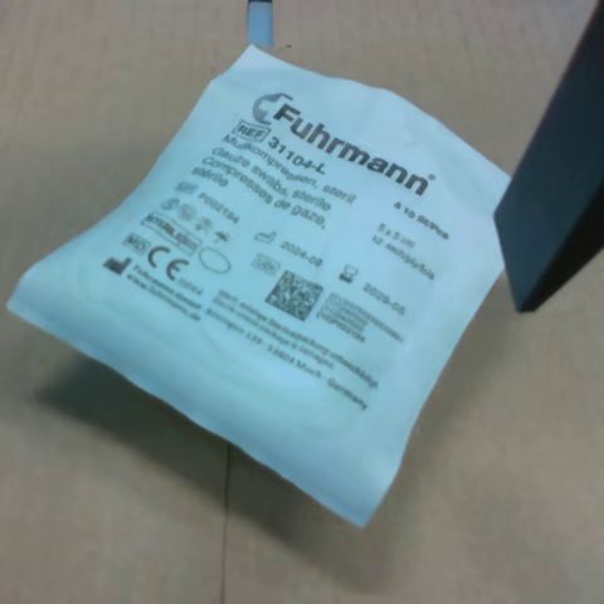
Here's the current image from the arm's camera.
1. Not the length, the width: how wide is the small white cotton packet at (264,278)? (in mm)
69
